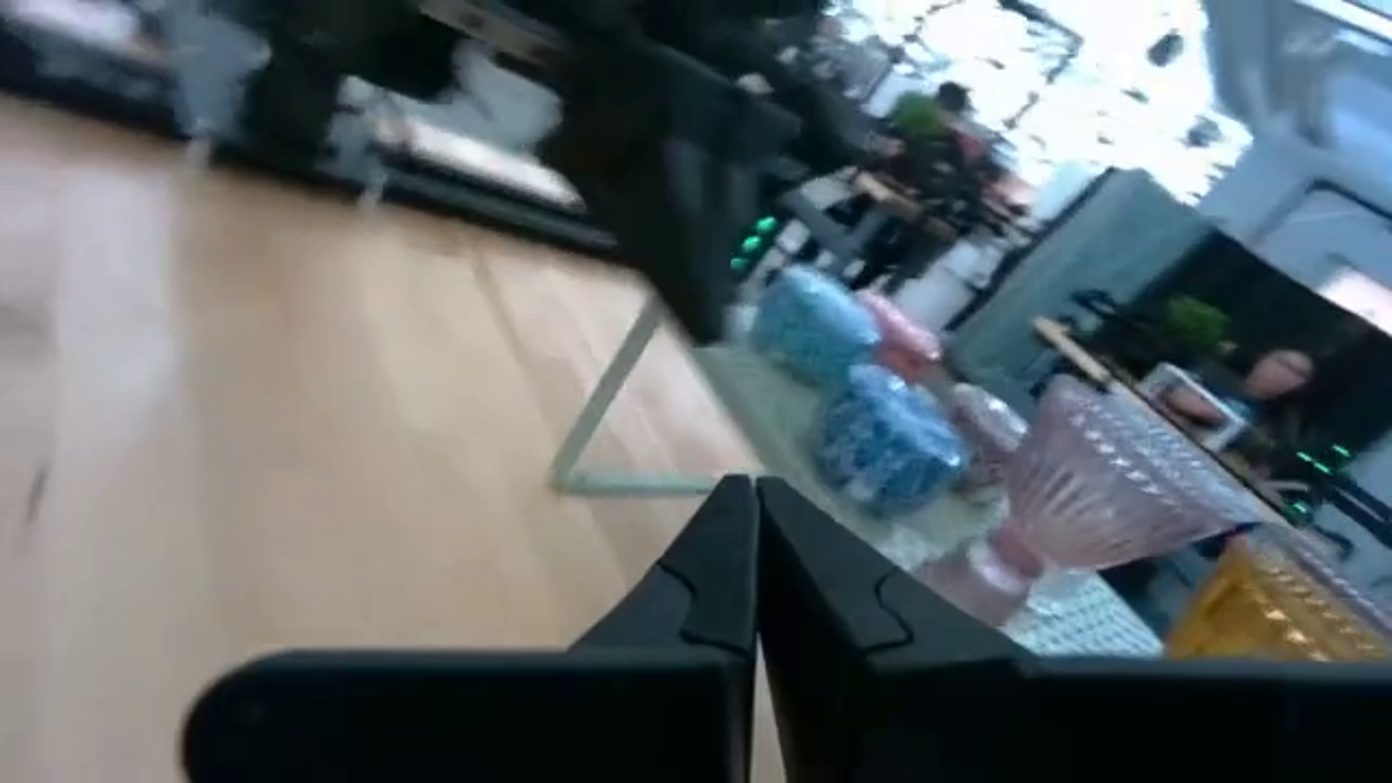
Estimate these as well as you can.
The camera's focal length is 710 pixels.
Query: To place the pink goblet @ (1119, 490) at the blue patterned holder @ (892, 453), which direction across the image would it travel, left or right?
Result: Left
Query: Is the width of the blue patterned holder @ (892, 453) small enough for fingers that open to 2 in? Return a boolean.
Result: False
